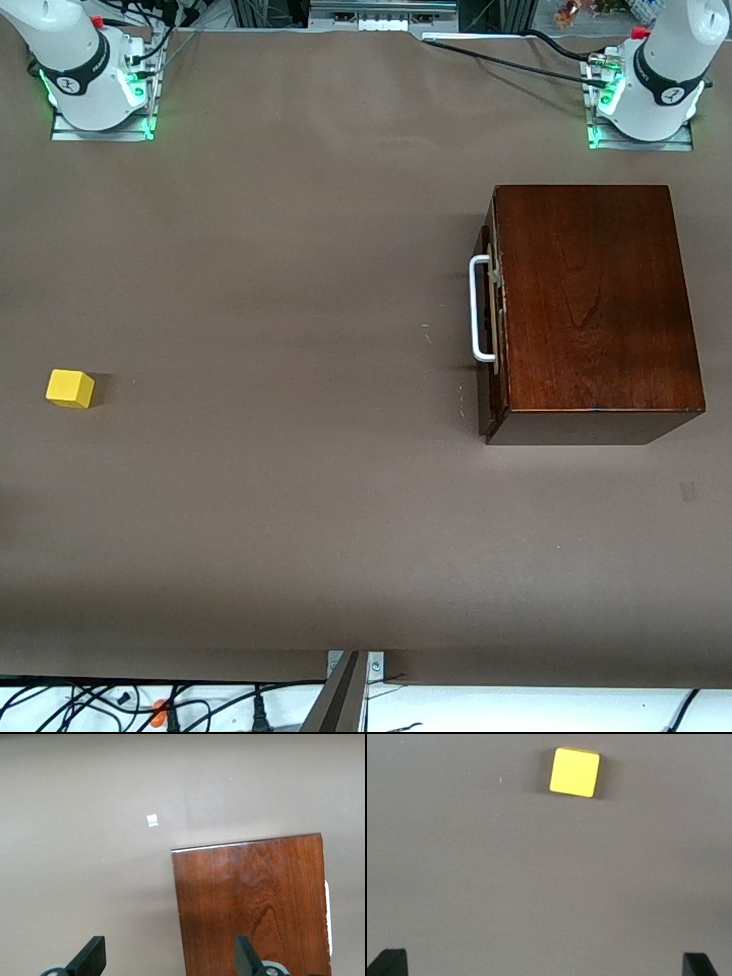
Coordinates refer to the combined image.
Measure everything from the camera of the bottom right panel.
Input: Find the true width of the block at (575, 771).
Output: about 5.1 centimetres
